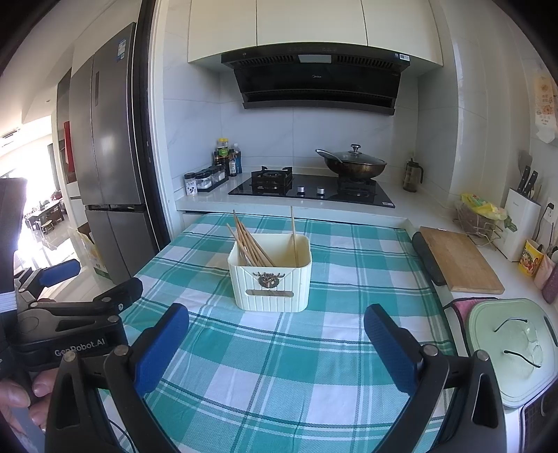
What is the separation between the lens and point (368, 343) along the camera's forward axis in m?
0.362

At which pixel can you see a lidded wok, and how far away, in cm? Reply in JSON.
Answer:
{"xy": [352, 164], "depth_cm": 84.6}

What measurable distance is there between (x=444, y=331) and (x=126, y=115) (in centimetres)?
140.8

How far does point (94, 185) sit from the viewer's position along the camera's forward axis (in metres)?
0.994

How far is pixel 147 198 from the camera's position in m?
0.899

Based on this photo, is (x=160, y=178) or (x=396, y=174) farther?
(x=396, y=174)

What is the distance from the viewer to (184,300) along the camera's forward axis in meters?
0.479

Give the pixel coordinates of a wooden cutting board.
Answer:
[460,258]

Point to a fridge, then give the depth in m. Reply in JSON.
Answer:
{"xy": [105, 153], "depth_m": 0.848}

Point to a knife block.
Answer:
(523, 216)

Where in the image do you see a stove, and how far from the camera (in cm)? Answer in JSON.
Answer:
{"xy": [310, 188], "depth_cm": 101.4}

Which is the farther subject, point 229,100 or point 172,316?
point 229,100

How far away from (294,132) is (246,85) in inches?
16.48

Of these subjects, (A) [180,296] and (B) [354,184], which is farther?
(B) [354,184]

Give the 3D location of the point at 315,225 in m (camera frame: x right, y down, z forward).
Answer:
(0.152, -0.059, 0.797)

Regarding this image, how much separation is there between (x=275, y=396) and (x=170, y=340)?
283 millimetres

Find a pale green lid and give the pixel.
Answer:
(513,345)

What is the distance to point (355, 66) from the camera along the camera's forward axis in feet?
2.450

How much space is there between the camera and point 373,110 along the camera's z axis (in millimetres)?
943

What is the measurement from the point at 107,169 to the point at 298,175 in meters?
1.159

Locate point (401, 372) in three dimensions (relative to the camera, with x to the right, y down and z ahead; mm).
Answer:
(56, 59, 70)

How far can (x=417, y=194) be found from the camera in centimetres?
100.9

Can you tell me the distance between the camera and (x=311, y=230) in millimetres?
764
